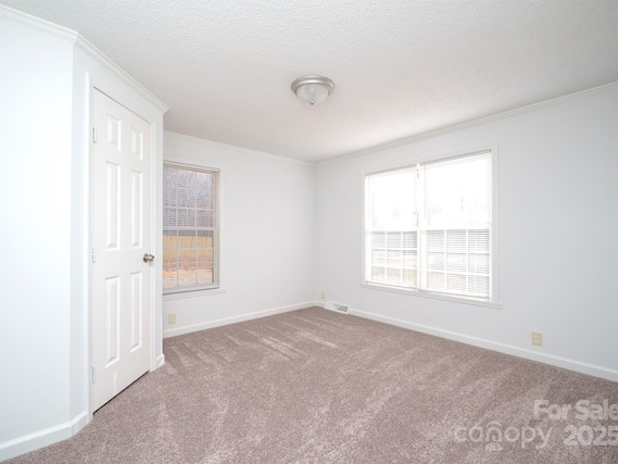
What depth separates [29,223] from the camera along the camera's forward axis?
1.72 metres

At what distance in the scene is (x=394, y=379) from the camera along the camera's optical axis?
2631mm

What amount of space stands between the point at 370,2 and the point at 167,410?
283 centimetres

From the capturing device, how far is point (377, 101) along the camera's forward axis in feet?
9.57

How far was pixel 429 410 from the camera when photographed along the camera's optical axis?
2176 mm

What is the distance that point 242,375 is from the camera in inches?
105

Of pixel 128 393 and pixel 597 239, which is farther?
pixel 597 239

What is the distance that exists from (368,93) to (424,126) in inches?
46.2

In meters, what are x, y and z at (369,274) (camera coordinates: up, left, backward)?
(-0.62, -0.89, -4.63)

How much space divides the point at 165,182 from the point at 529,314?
13.8 ft

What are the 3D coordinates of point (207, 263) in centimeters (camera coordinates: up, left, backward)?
(-43, 138, -419)

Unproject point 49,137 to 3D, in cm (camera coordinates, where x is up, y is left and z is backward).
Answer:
(56, 153, -178)

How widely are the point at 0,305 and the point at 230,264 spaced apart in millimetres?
2752

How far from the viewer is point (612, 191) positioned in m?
2.68

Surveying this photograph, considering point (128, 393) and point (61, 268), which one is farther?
point (128, 393)

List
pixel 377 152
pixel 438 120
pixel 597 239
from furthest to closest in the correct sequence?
pixel 377 152
pixel 438 120
pixel 597 239

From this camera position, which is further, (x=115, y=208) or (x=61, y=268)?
(x=115, y=208)

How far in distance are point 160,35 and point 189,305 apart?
2963 millimetres

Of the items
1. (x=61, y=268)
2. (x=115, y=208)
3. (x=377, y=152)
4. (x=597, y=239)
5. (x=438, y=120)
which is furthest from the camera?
(x=377, y=152)

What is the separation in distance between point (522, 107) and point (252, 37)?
2682 mm

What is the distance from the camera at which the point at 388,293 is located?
14.2 ft

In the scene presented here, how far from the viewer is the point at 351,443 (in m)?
1.81

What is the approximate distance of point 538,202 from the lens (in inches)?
120
